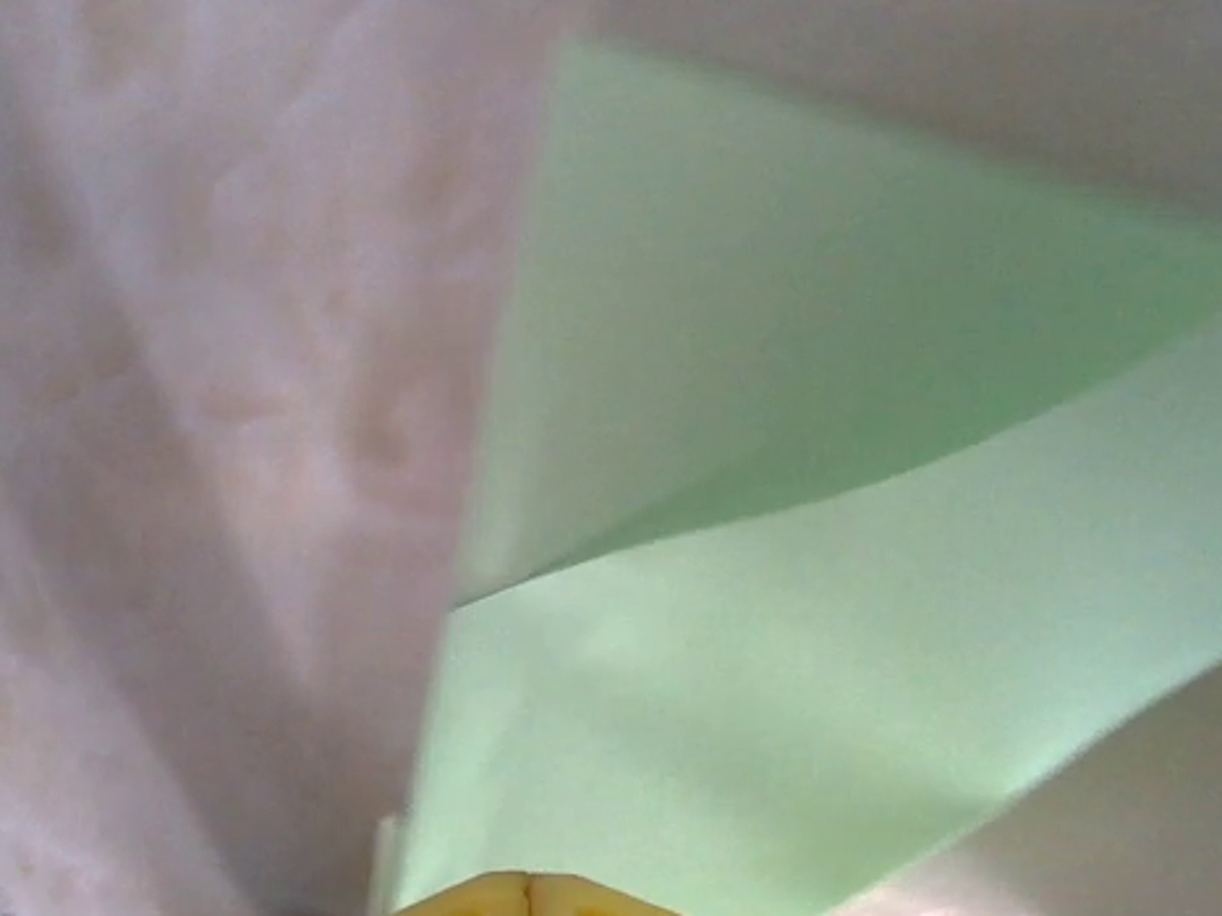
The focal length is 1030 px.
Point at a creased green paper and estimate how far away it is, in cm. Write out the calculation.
Pixel: (904, 451)
Edges: (841, 899), (984, 162)
Apparent size = sqrt((984 - 841)^2 + (899 - 162)^2) = 751 px
Physical size ≈ 7.0 cm
Depth = focal length * physical size / apparent size = 1030 * 7.0 / 751 = 9.6 cm
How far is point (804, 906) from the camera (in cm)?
10.6
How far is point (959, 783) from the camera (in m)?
0.092
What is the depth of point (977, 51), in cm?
7.6
